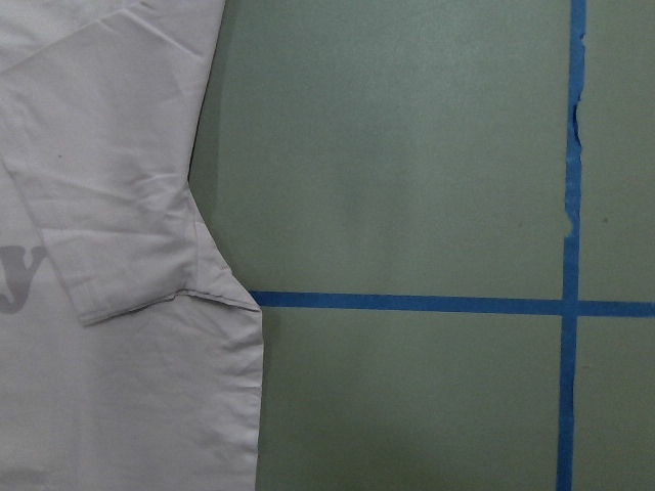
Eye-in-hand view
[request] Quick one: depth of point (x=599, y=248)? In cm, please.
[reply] Around 30.3 centimeters
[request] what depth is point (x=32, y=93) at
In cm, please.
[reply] Around 31.0 centimeters
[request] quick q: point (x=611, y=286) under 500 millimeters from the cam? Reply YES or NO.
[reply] YES
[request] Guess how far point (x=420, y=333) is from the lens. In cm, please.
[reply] Around 30.5 centimeters
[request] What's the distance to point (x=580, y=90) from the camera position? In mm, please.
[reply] Around 305 millimeters
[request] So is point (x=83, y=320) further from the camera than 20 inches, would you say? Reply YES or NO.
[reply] NO
